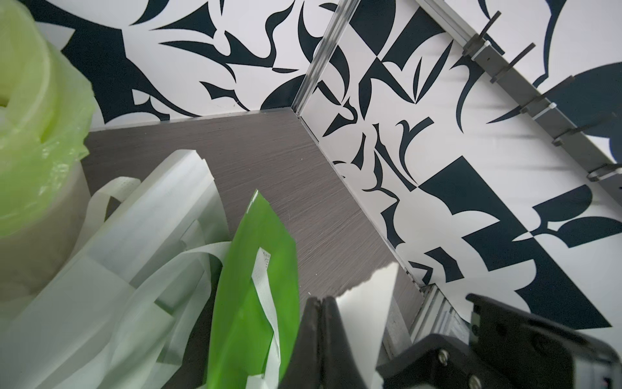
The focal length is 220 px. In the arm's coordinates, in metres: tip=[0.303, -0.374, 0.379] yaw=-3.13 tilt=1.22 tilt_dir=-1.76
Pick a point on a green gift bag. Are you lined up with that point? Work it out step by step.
Green gift bag: pixel (256, 319)
Going straight down, the gripper lands at: (239, 346)
Offset right in the picture ≈ 0.015 m
Offset up in the picture ≈ 0.024 m
Picture right, in the arm's axes = (cos(yaw), sin(yaw)) = (cos(-3.13), sin(-3.13)) = (-1.000, -0.012)
Picture up, in the arm's axes = (-sin(yaw), cos(yaw)) = (0.012, -1.000)
Move = offset right · picture right + offset up · picture up = 0.015 · (-1.000, -0.012) + 0.024 · (0.012, -1.000) = (-0.015, -0.024) m
Goal = tip + move = (0.303, -0.374) + (-0.015, -0.024) = (0.288, -0.398) m
Length of the move = √((-0.015)² + (-0.024)²) = 0.028 m
Lined up (within 0.02 m)? 0.028 ≥ 0.02, so no
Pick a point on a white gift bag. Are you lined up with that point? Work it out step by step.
White gift bag: pixel (102, 330)
Going straight down, the gripper lands at: (239, 346)
Offset right in the picture ≈ -0.095 m
Offset up in the picture ≈ 0.002 m
Picture right, in the arm's axes = (cos(yaw), sin(yaw)) = (cos(-3.13), sin(-3.13)) = (-1.000, -0.012)
Picture up, in the arm's axes = (-sin(yaw), cos(yaw)) = (0.012, -1.000)
Move = offset right · picture right + offset up · picture up = -0.095 · (-1.000, -0.012) + 0.002 · (0.012, -1.000) = (0.095, -0.001) m
Goal = tip + move = (0.303, -0.374) + (0.095, -0.001) = (0.398, -0.375) m
Length of the move = √(0.095² + (-0.001)²) = 0.095 m
Lined up (within 0.02 m)? 0.095 ≥ 0.02, so no
